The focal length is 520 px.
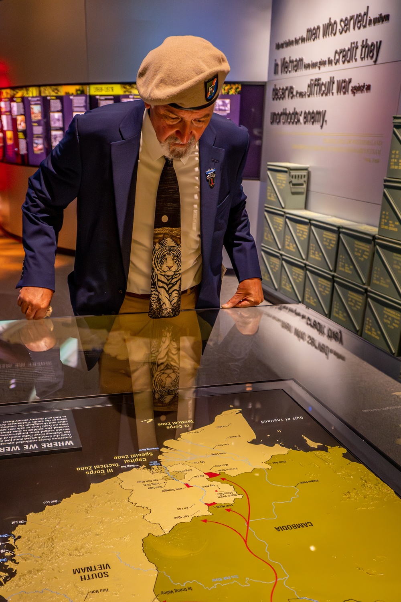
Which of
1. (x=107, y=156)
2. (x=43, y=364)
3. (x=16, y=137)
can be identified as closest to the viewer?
(x=43, y=364)

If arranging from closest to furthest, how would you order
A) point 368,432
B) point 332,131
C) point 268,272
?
point 368,432, point 332,131, point 268,272

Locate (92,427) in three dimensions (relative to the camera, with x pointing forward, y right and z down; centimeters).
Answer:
(104, -22, 25)

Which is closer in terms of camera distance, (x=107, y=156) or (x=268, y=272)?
(x=107, y=156)

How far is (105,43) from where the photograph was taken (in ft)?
20.1

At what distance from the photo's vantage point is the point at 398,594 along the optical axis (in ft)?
2.27

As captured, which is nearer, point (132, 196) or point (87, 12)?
point (132, 196)

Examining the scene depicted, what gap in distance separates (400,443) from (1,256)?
6.72 metres

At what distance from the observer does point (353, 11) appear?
4.56 metres

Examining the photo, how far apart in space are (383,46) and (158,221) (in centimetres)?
349

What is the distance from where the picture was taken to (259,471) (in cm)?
94

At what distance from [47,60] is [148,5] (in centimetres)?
148

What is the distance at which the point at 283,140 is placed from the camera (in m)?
6.05

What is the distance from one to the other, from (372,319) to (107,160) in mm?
2997

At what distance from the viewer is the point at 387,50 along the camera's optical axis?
4.17 metres

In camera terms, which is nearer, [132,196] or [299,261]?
[132,196]

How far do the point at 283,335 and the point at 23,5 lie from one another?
6669mm

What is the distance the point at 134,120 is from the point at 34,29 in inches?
229

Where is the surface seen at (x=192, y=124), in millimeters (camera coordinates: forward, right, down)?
(1522, -23, -519)

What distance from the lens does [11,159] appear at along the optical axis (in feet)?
25.3

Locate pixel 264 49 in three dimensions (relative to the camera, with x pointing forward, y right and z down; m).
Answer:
(6.18, 0.76, -3.02)

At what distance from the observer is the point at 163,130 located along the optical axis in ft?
5.09

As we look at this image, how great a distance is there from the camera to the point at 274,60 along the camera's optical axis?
19.9 feet
